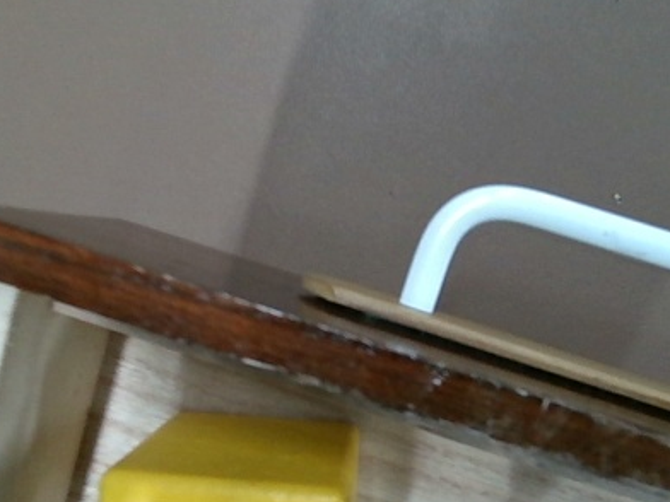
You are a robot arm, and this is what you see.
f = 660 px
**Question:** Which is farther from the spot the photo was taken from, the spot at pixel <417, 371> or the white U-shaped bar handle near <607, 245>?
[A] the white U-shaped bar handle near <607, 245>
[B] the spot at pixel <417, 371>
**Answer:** A

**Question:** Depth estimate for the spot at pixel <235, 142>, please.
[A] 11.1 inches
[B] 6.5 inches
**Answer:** A

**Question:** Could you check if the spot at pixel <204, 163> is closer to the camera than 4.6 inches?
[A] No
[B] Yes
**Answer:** A

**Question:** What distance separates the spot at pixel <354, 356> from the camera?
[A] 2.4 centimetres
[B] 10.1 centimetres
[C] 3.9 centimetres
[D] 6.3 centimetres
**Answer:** B

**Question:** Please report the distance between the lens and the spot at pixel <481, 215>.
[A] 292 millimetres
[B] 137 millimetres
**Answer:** B

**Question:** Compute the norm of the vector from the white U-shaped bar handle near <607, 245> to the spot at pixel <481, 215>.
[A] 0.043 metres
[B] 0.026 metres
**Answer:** B

